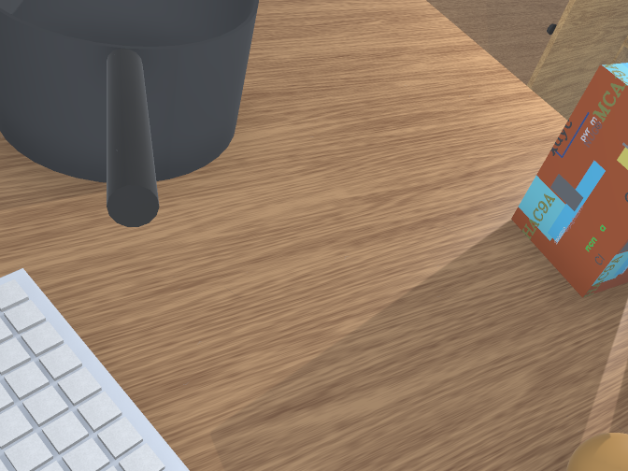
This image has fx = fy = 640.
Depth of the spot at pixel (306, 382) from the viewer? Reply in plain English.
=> 15.6 inches or so.
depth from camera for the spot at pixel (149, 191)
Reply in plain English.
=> 11.0 inches from the camera.
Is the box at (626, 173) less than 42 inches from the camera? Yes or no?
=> Yes.
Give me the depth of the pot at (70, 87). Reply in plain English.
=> It's about 16.7 inches away.
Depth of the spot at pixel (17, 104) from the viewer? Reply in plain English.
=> The depth is 17.8 inches.
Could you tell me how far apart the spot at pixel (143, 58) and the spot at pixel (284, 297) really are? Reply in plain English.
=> Approximately 7.1 inches.
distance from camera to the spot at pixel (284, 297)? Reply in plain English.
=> I'd estimate 17.3 inches.
